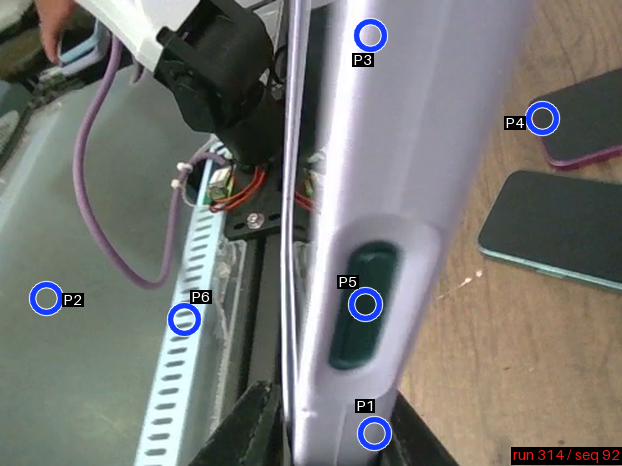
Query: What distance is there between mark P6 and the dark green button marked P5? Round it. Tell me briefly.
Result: Roughly 39 cm in a straight line.
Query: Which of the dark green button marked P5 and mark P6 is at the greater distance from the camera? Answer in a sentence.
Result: I think mark P6.
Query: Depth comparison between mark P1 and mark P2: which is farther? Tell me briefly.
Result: mark P2
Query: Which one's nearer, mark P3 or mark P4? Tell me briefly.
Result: mark P3
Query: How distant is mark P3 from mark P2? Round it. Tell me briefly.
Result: Straight line: 57 cm.
